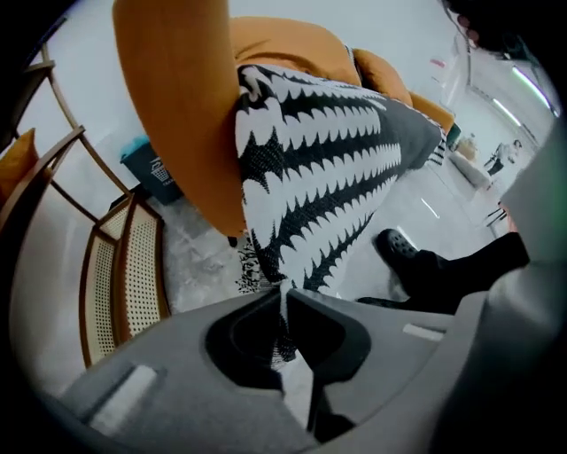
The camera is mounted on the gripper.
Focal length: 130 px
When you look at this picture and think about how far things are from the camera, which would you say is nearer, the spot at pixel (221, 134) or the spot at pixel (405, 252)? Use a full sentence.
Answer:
Between the spot at pixel (221, 134) and the spot at pixel (405, 252), the lens is nearest to the spot at pixel (221, 134).
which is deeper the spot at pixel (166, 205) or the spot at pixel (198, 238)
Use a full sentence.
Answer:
When the spot at pixel (166, 205) and the spot at pixel (198, 238) are compared by camera distance, the farther is the spot at pixel (166, 205).
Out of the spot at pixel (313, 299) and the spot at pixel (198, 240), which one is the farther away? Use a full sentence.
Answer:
Given the spot at pixel (313, 299) and the spot at pixel (198, 240), the farther one from the lens is the spot at pixel (198, 240).
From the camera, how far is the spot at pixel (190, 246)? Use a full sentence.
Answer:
The spot at pixel (190, 246) sits 17.5 inches from the camera.
